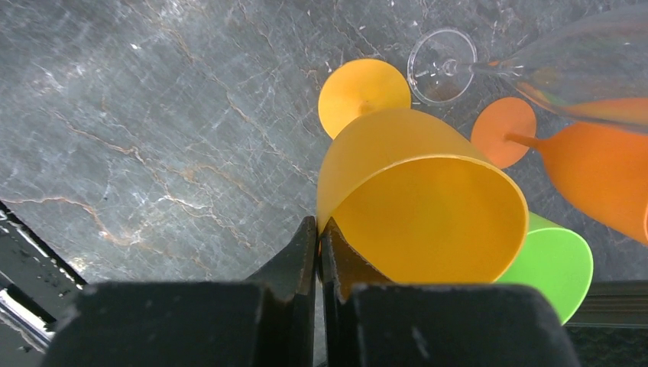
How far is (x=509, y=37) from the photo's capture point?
0.994 ft

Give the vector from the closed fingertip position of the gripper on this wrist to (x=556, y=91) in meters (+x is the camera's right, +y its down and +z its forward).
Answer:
(0.125, -0.066, 0.022)

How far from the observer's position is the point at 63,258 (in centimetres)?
28.8

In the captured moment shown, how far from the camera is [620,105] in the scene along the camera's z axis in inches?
5.63

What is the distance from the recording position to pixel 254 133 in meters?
0.286

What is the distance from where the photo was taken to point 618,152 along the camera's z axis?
0.650 ft

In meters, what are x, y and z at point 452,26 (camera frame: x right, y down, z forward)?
(0.115, -0.139, 0.289)

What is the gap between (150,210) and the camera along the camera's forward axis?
0.290 m

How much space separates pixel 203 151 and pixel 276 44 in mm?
108

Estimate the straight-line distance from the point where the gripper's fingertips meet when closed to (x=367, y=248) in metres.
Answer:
0.036

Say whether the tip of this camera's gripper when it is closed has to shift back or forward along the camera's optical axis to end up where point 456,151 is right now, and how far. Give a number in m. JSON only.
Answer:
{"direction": "back", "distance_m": 0.032}

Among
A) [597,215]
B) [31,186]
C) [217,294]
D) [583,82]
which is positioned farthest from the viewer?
[31,186]

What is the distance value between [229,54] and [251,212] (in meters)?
0.138

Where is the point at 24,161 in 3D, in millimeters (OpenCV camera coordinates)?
(-234, -18, 257)

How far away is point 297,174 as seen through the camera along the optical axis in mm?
306

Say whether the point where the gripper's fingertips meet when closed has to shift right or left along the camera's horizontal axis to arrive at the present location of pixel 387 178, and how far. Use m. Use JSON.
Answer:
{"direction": "right", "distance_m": 0.038}

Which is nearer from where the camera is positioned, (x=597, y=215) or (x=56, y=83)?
(x=597, y=215)

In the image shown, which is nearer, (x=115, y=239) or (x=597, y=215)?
(x=597, y=215)

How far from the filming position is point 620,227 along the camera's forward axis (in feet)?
0.675

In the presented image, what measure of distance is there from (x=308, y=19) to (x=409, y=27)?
88 millimetres

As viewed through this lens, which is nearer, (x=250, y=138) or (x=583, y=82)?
(x=583, y=82)

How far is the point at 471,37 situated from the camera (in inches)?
11.65

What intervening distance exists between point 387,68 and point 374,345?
24.6 centimetres

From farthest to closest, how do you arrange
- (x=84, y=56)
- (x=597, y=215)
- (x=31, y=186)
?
(x=31, y=186) > (x=84, y=56) > (x=597, y=215)

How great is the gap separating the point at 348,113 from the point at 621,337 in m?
0.310

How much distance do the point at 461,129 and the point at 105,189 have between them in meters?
0.329

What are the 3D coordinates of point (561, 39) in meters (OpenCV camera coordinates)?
(0.123, -0.075, 0.169)
